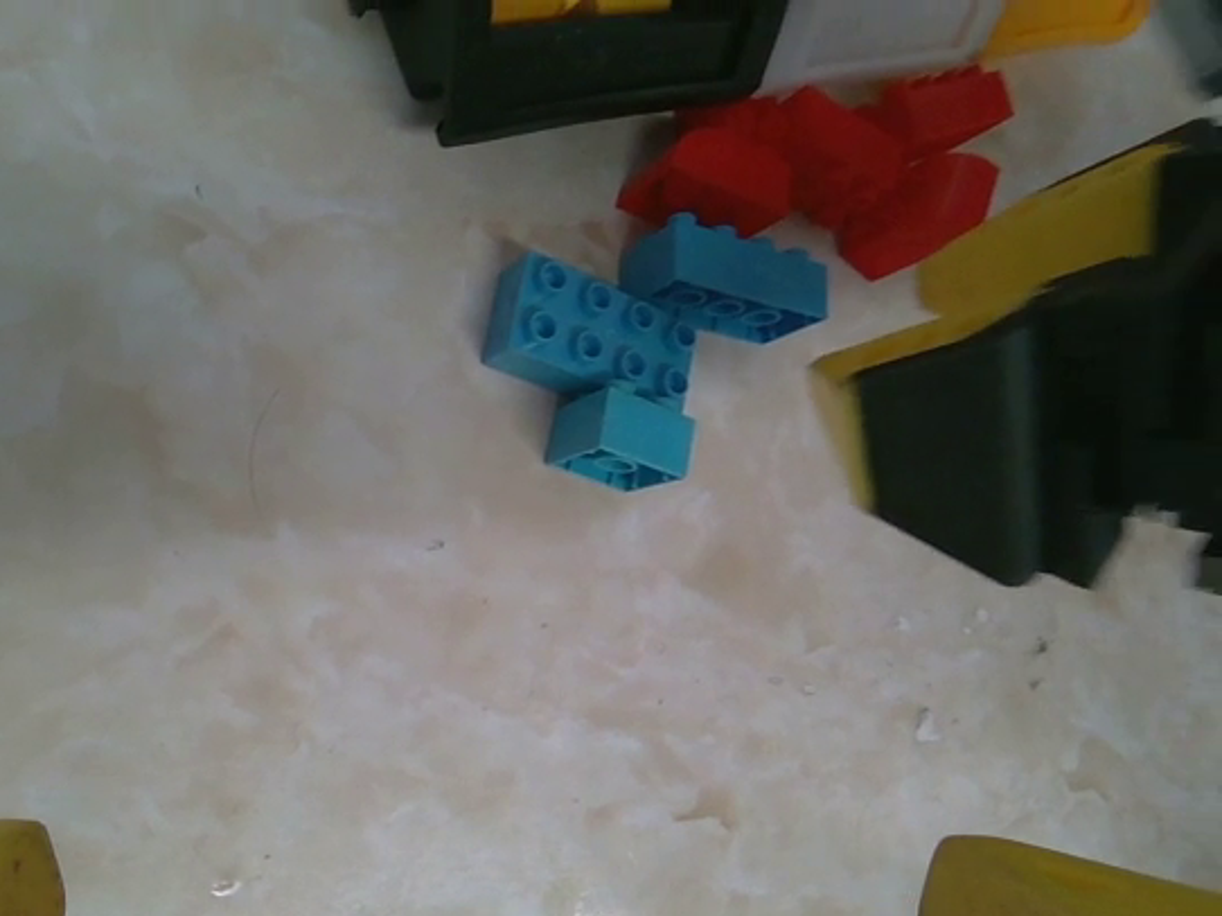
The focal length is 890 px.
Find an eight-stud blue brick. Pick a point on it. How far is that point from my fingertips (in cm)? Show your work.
Where the fingertips would meet: pixel (493, 872), depth ≈ 9.4 cm
Eight-stud blue brick: pixel (733, 287), depth ≈ 27.8 cm
Ahead = object depth - fingertip depth = 27.8 - 9.4 = 18.4 cm
Right of the fingertips ≈ 7.7 cm
Down from the fingertips ≈ -11.6 cm
Distance = √(ahead² + right² + down²) = √(18.4² + 7.7² + (-11.6)²) = 23.1 cm
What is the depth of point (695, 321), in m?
0.297
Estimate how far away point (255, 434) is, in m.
0.241
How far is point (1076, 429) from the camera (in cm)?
16.8
